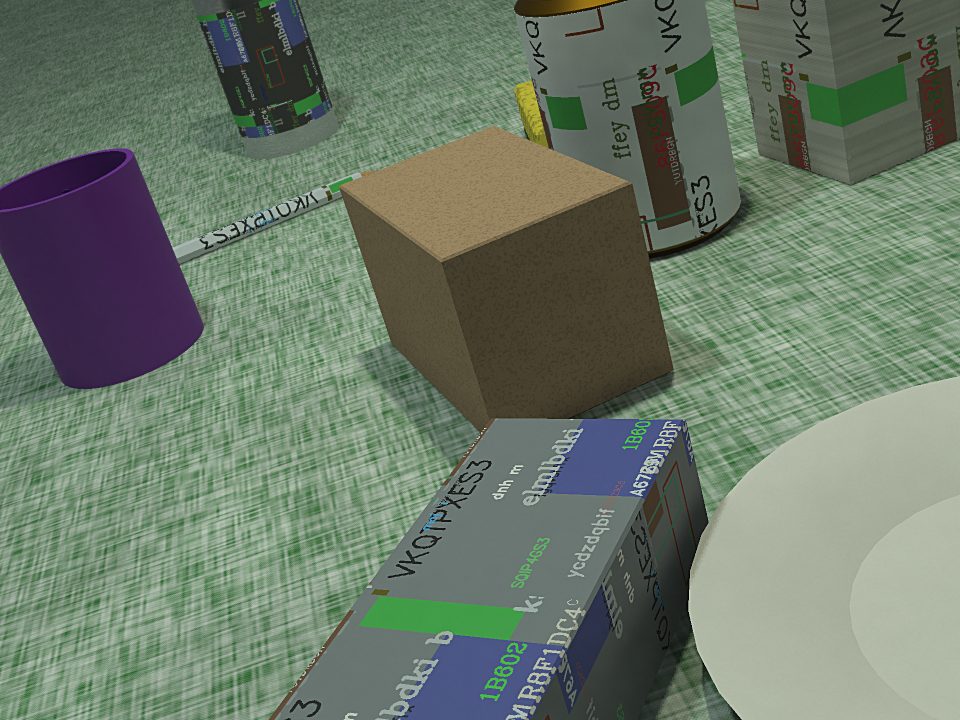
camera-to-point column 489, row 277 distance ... 38 centimeters
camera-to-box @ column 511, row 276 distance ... 38 centimeters
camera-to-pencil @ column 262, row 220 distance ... 67 centimeters
